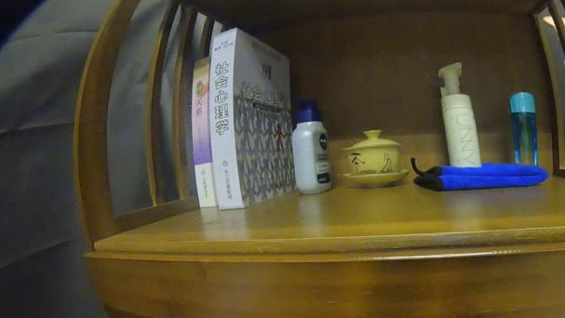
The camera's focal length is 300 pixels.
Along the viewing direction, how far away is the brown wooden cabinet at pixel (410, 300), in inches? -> 4.7
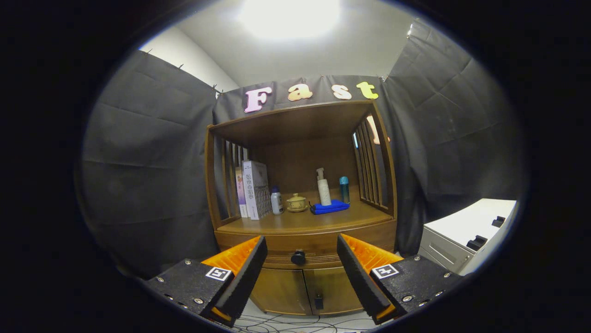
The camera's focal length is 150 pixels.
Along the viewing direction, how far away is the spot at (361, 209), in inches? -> 19.8
